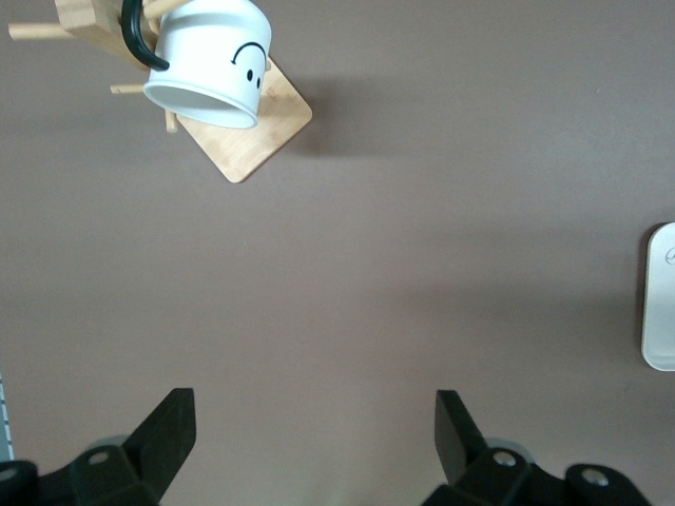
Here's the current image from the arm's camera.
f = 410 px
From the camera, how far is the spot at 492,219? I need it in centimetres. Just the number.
59.8

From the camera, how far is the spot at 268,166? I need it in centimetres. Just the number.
61.3

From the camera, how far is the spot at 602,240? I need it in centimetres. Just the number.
58.9

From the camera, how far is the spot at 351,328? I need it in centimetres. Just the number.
64.2

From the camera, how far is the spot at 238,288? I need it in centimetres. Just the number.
64.8

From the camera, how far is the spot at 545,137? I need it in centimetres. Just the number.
57.3

